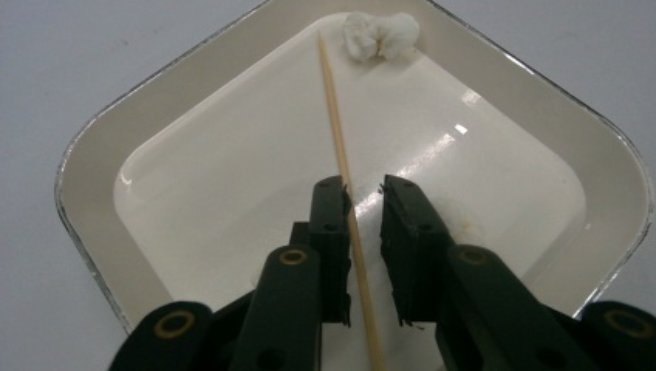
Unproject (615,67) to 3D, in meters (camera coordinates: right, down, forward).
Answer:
(0.119, -0.049, 0.138)

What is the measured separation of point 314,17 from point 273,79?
36mm

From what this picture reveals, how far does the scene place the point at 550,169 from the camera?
120 mm

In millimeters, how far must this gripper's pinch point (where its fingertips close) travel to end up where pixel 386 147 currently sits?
28

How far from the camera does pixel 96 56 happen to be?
0.508 feet

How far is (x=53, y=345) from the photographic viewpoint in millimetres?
109

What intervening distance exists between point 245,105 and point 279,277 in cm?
9.4

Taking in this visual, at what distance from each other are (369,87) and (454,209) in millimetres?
59

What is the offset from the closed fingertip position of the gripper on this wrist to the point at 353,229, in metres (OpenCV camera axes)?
(-0.001, 0.008, 0.002)

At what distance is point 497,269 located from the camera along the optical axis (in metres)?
0.064

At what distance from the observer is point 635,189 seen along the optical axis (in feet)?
0.336

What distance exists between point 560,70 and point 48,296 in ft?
0.701

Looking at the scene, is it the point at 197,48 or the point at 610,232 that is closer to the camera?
the point at 610,232

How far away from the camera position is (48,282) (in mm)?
117

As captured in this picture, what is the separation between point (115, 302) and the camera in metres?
0.094

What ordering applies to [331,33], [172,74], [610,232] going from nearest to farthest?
[610,232] → [172,74] → [331,33]

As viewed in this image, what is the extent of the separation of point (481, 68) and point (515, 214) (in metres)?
0.056

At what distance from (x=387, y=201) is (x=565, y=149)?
7.6cm

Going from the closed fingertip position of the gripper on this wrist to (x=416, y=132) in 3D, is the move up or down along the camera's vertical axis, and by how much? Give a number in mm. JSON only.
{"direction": "up", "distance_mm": 28}

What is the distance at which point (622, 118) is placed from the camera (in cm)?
12.9

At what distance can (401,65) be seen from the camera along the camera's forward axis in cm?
14.0

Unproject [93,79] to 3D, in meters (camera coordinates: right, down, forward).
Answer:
(-0.106, -0.048, 0.150)

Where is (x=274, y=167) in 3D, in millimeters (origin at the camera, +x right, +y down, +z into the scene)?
(-20, -7, 126)

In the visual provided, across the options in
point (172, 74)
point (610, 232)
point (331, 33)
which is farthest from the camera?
point (331, 33)

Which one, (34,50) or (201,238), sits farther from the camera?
(34,50)

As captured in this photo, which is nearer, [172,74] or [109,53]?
[172,74]

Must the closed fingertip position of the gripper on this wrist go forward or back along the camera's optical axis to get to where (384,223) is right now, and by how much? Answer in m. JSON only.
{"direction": "back", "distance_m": 0.021}
